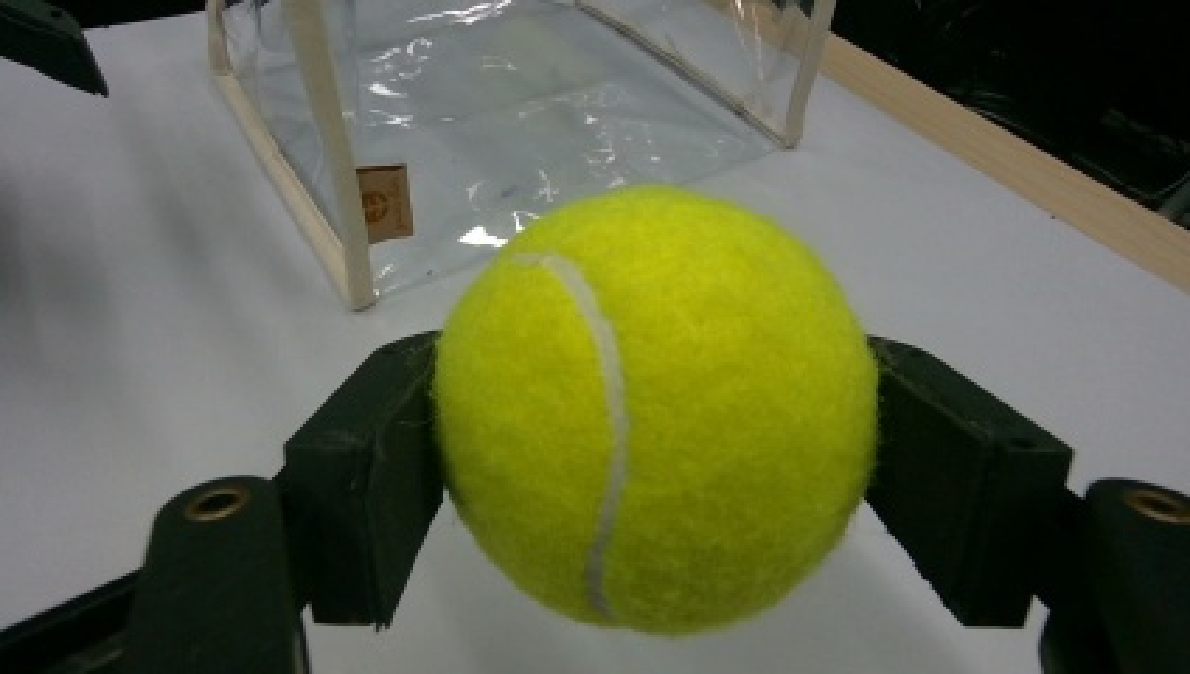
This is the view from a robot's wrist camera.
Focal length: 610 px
Q: Grasp planning: width of the tennis ball seen at (655, 380)?
(A) 4.9cm (B) 3.3cm (C) 7.2cm (D) 2.2cm
A: (A)
